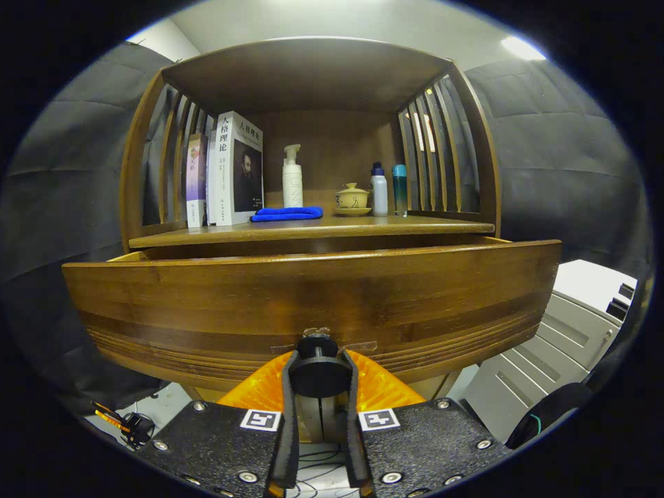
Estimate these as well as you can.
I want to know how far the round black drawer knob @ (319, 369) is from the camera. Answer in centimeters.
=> 10.4 centimeters
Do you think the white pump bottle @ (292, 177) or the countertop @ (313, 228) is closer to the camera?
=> The countertop
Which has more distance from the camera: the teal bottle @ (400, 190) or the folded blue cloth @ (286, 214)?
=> The teal bottle
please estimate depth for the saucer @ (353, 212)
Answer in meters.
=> 0.476 meters
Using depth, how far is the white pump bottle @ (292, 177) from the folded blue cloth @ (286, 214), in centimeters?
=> 10.3 centimeters
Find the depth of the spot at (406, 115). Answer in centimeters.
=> 49.7 centimeters
